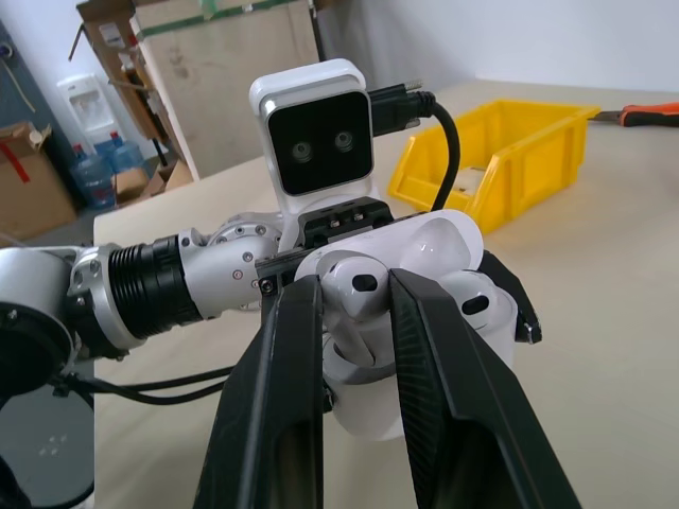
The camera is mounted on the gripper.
Operator: Compute the depth of the earbud at (358,288) in camera coordinates. Report lengths in metres. Reply in plain English.
Robot: I'd say 0.097 meters.
Operator: Compute the depth of the case at (418,306) in camera coordinates. Report lengths in metres. Reply in plain English.
Robot: I'd say 0.076 meters.
Operator: Compute the depth of the surface at (280,162) in camera coordinates. Report lengths in metres. Reply in plain English.
Robot: I'd say 0.169 meters.
Operator: Compute the depth of the surface at (367,217) in camera coordinates. Report lengths in metres. Reply in plain English.
Robot: I'd say 0.178 meters.
Operator: Compute the depth of the surface at (296,22) in camera coordinates. Report lengths in metres. Reply in plain English.
Robot: I'd say 1.091 meters.
Operator: Compute the depth of the surface at (151,48) in camera coordinates. Report lengths in metres. Reply in plain English.
Robot: I'd say 0.960 meters.
Operator: Judging from the image, how far is the surface at (83,287) from the case at (418,306)? Report lengths in metres. Reply in plain English.
Robot: They're about 0.210 meters apart.
